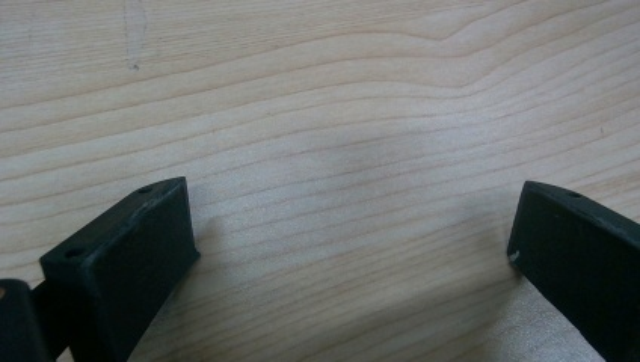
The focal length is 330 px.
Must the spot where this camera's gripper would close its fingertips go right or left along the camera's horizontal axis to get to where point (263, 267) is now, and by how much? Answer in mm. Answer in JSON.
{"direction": "left", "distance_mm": 26}

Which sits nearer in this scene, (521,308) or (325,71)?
(521,308)

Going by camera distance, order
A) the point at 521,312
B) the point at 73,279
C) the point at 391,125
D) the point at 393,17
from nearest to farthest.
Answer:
the point at 73,279, the point at 521,312, the point at 391,125, the point at 393,17

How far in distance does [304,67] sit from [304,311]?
87 millimetres

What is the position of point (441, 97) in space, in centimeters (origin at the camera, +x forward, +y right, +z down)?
(11.9, 4.4, -3.1)

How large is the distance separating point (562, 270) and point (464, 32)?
0.102 metres

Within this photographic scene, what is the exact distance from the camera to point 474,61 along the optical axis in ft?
0.416

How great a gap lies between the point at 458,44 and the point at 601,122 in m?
0.058

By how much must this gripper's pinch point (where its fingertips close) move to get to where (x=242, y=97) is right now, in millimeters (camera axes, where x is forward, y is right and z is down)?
(5, -38, -38)

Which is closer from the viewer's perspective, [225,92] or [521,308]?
[521,308]

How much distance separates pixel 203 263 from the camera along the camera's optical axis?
94 millimetres

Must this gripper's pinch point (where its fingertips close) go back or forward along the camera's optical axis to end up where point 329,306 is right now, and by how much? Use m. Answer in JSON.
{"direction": "back", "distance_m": 0.024}

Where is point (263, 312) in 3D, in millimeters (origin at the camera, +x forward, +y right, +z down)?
(88, -15, 36)

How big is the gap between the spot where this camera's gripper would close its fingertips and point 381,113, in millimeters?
34

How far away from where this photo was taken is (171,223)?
7.5cm

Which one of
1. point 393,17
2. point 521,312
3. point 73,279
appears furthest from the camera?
point 393,17

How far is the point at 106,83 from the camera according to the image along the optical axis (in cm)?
12.1

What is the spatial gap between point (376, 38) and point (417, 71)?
2.2cm

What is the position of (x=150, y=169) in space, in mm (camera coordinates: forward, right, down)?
(106, -55, -4)

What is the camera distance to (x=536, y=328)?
0.087 metres

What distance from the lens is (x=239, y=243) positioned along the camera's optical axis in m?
0.096

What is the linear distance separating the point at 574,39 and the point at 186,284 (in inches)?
6.69

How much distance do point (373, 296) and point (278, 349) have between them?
1.13 inches

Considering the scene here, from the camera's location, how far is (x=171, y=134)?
4.40 inches

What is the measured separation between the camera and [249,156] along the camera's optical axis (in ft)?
0.356

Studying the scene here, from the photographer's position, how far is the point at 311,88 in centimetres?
12.1
